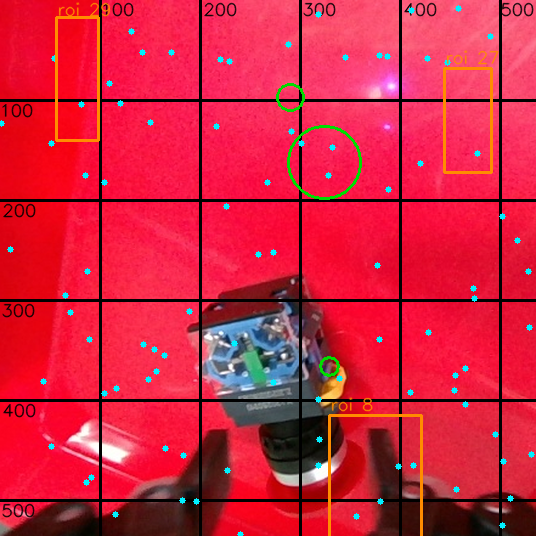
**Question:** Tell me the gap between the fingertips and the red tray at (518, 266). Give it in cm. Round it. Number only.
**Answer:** 10

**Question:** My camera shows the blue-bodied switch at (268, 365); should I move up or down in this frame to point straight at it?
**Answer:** up

